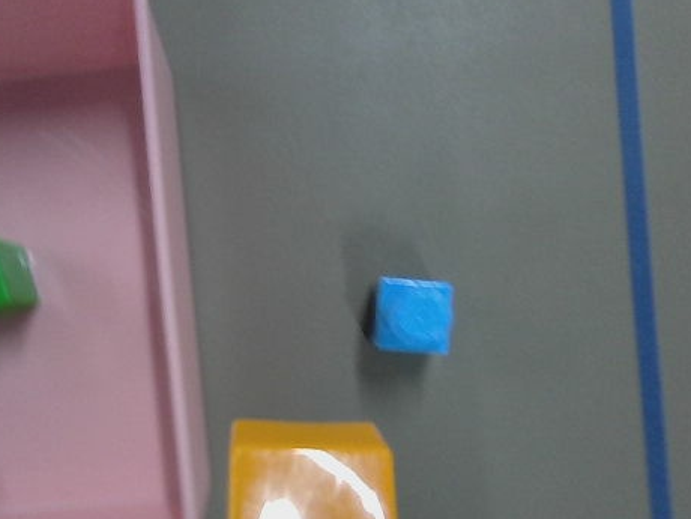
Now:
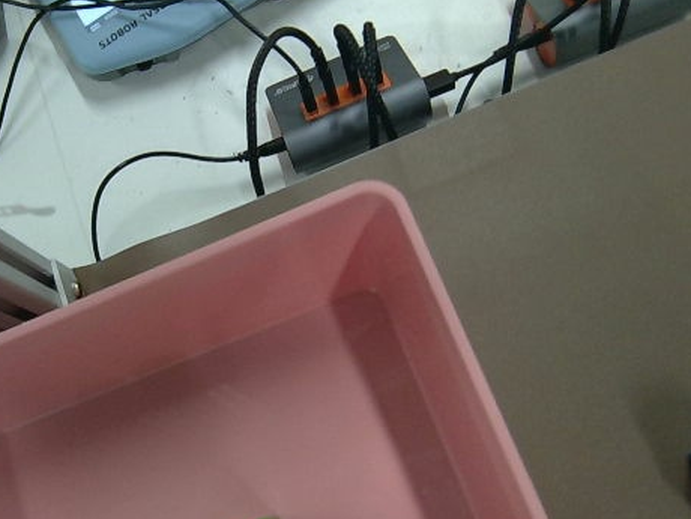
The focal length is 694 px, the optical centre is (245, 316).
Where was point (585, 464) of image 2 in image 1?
[289, 269]
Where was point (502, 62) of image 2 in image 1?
out of view
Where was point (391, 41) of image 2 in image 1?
out of view
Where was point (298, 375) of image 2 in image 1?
[75, 129]
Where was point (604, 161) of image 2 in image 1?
[406, 5]
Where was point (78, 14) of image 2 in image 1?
out of view
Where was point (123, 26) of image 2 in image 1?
out of view
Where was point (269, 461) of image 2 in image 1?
[30, 198]
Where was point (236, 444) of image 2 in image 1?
[5, 176]
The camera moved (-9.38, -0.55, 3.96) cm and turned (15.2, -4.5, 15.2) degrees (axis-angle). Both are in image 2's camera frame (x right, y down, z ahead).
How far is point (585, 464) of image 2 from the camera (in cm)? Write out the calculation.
Match in image 1: (289, 269)
Lens distortion: small
Without the rotation = (289, 269) rotated by (-15.2, 4.5, -15.2) degrees = (355, 436)
Shift in x = 355 - 585 = -230 px
Pixels from centre = 355 - 245 = 110 px
Depth = (focal length * move right - pixels from centre * move ahead) / shift = (694 * (-9.38) - 110 * 3.96) / (-230) = (-6509.72 - 435.6) / (-230) = -6945.32 / (-230) = 30.2 cm
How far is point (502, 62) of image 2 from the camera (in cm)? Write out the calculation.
Match in image 1: out of view, so can't triangulate
Estimated depth: about 45.6 cm
